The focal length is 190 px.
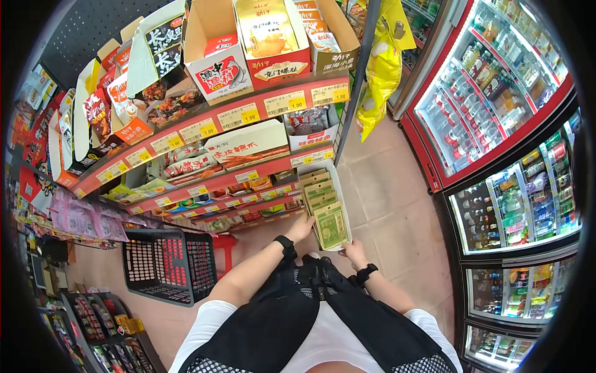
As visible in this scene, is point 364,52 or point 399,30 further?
point 364,52

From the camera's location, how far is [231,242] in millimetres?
1238

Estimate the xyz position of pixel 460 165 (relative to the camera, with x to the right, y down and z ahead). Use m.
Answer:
(1.200, -0.065, 1.021)

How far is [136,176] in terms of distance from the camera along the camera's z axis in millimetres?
417

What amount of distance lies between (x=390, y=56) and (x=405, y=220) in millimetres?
1454

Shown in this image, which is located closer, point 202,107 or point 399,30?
point 399,30

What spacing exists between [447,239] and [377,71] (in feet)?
5.327

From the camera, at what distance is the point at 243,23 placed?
0.229 m

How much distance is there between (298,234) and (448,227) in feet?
4.660

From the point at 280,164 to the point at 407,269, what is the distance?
1.343m

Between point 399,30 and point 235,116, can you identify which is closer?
point 399,30

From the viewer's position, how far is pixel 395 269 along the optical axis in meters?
1.178

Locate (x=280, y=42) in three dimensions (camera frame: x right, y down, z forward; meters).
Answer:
(-0.024, -0.202, 0.244)

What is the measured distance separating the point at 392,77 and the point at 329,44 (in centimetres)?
13.2

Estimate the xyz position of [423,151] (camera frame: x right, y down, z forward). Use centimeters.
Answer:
(105.0, -18.9, 133.1)

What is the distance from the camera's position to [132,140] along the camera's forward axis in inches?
9.24

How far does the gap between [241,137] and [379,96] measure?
0.861 ft

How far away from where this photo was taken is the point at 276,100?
0.265 m

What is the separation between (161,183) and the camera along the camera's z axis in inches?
15.95

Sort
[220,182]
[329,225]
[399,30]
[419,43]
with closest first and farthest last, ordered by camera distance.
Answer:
[399,30]
[220,182]
[329,225]
[419,43]

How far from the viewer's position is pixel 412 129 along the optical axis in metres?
1.404

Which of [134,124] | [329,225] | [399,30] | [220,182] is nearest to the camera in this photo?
[399,30]

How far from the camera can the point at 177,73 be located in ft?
0.568
